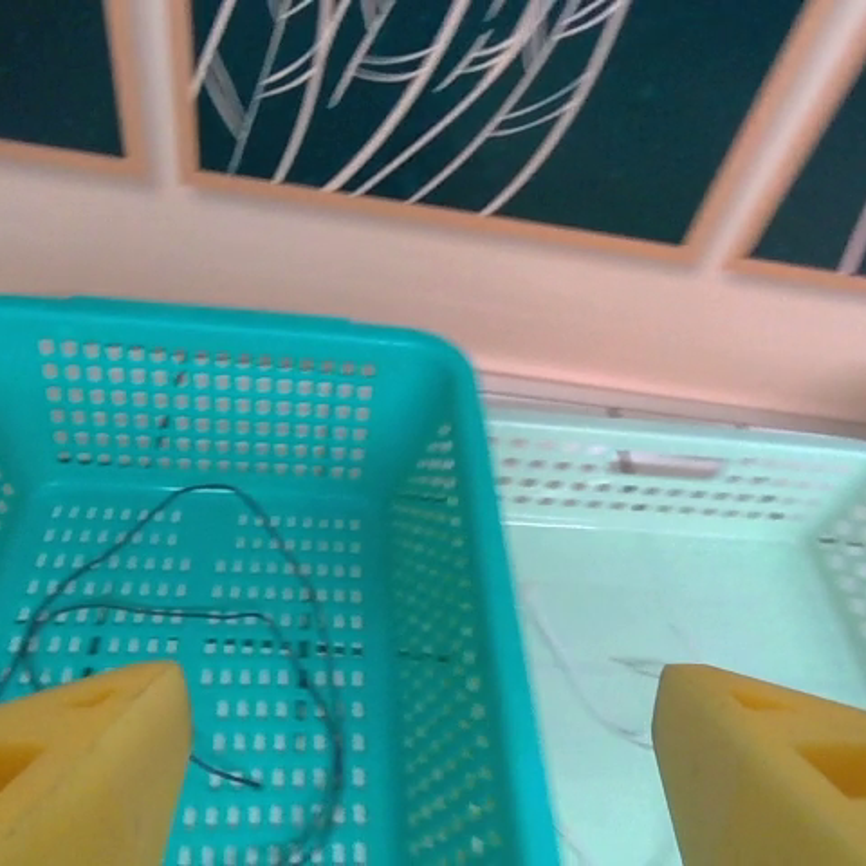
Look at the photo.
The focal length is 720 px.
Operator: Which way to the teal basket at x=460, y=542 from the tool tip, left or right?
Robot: right
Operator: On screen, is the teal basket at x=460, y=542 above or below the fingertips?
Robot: above
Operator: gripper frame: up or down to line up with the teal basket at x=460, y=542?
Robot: down
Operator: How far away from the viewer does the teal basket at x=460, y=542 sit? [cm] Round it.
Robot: 30 centimetres
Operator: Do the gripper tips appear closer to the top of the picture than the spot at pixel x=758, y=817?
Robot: yes
